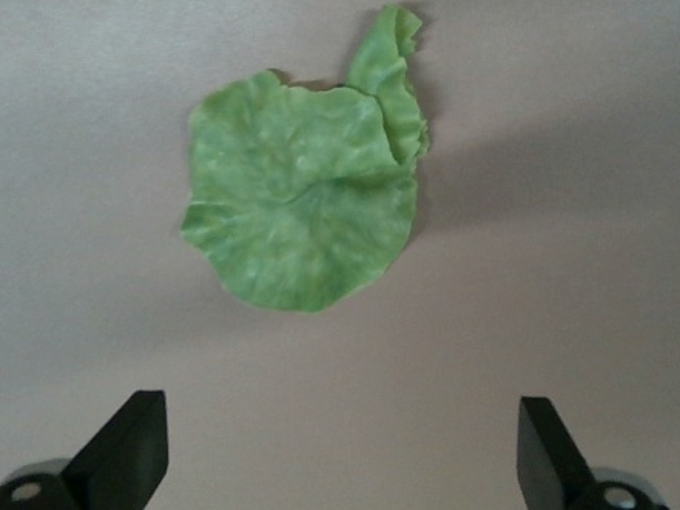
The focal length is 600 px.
Question: The lettuce seen at column 302, row 194 — how much sideways and how much up or down to line up in centimeters? Roughly is fine. Tell me briefly.
Answer: Roughly 2 cm left and 6 cm up.

Question: gripper pushed 22 cm where it points... still short of the lettuce seen at column 302, row 194? (Y/N)
Answer: N.

